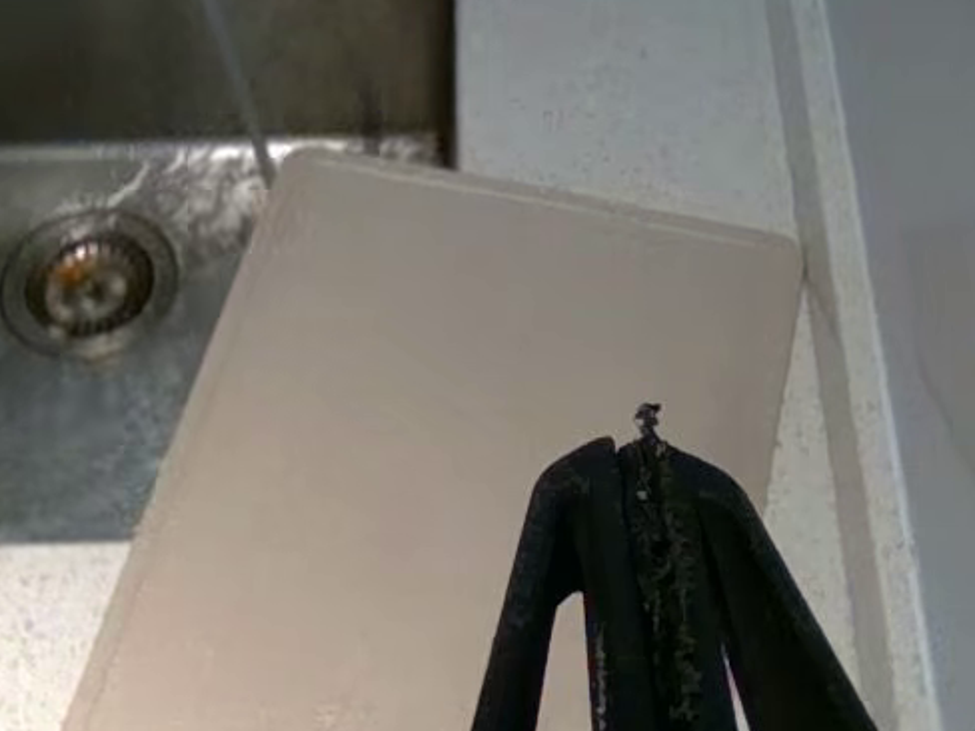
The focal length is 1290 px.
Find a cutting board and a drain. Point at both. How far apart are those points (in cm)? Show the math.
Cutting board: pixel (468, 312), depth ≈ 59.2 cm
Drain: pixel (94, 262), depth ≈ 84.6 cm
Difference across the image ≈ 26.6 cm
Depth difference = 84.6 − 59.2 = 25.4 cm
Total distance = √(difference across the image² + depth difference²) = √(26.6² + 25.4²) = 36.8 cm
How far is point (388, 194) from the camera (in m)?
0.614
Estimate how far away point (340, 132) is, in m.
0.858
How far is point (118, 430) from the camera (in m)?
0.797
